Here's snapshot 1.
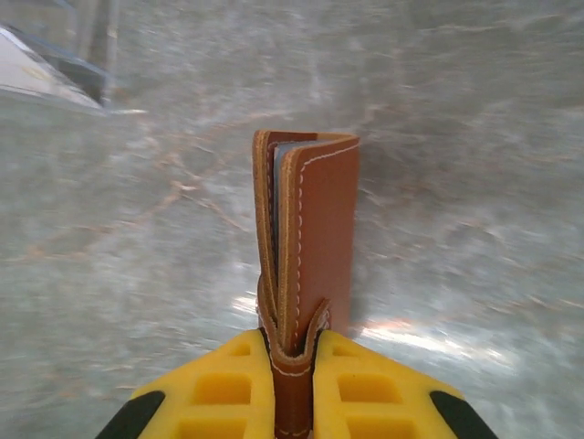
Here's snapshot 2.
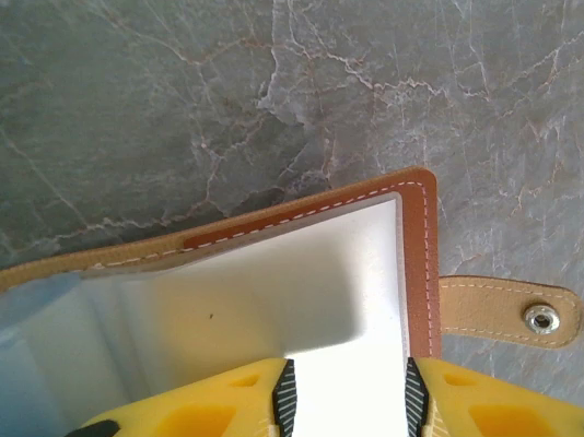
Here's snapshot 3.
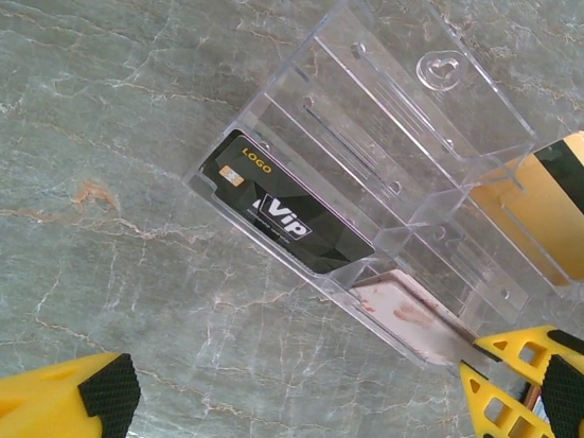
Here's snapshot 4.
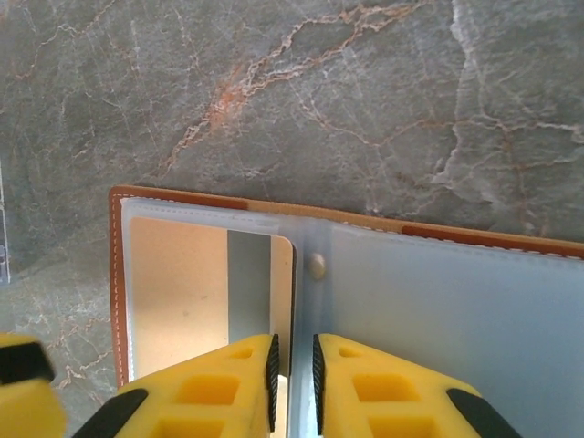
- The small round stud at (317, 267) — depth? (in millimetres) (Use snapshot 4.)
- Roughly 89 mm.
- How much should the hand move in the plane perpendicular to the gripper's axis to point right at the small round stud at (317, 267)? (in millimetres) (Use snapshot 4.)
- Shift 5 mm to the right and 22 mm up.
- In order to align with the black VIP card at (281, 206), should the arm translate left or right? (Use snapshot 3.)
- Hmm, left.
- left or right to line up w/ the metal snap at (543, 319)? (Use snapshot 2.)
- Right, I think.
